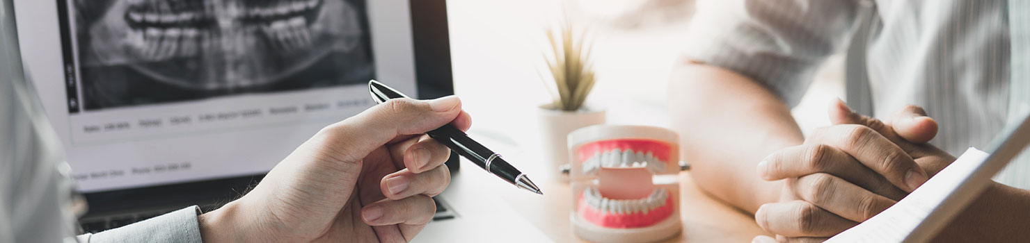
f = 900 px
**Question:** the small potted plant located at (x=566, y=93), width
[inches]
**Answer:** 2.3 in.

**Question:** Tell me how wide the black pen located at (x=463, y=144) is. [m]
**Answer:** 0.013 m.

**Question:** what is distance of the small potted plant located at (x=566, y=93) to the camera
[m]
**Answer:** 0.860 m.

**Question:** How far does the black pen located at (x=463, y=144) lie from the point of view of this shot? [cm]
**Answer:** 58.4 cm.

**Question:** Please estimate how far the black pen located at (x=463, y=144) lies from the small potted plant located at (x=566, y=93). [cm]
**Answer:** 29.1 cm.

